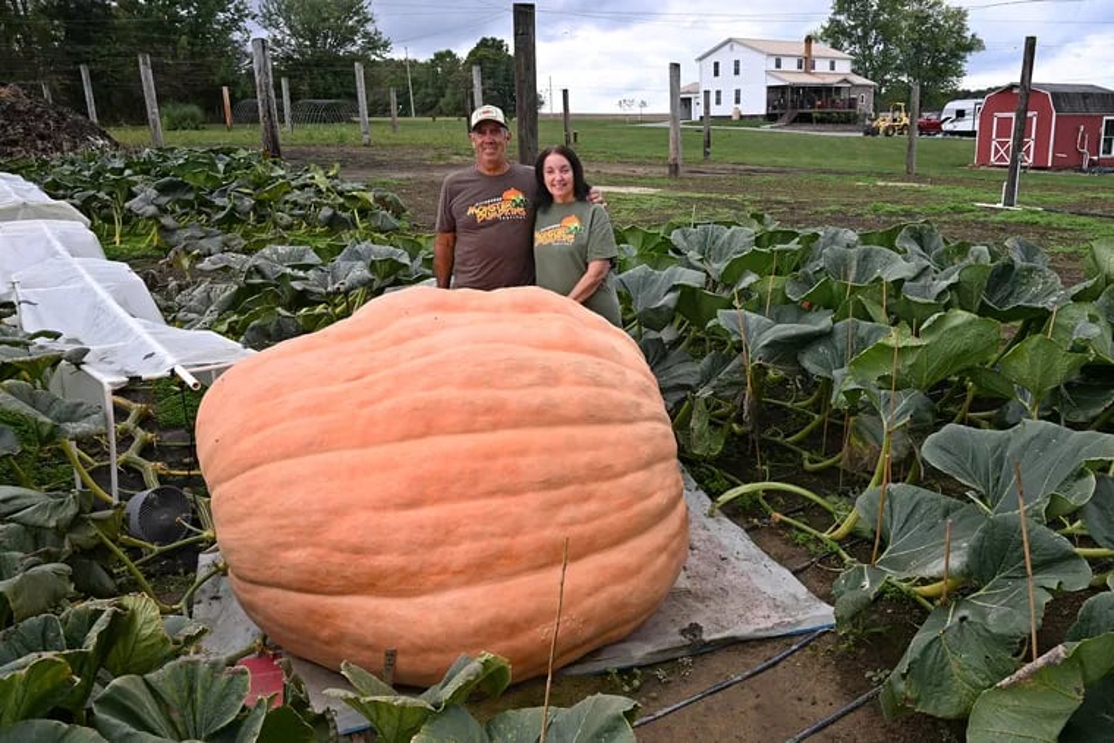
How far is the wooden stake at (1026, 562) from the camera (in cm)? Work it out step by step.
Opposite edges: (1018, 463), (1035, 659)
Physical size ~ 37.2 cm
Apparent size = sqrt((1035 - 1018)**2 + (659 - 463)**2) = 197 px
Focal length ~ 930 px
Depth = focal length * physical size / apparent size = 930 * 37.2 / 197 = 175.6 cm
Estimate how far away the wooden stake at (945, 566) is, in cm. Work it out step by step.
Opposite edges: (950, 519), (942, 604)
Physical size ~ 18.4 cm
Apparent size = sqrt((950 - 942)**2 + (604 - 519)**2) = 85 px
Depth = focal length * physical size / apparent size = 930 * 18.4 / 85 = 201.3 cm
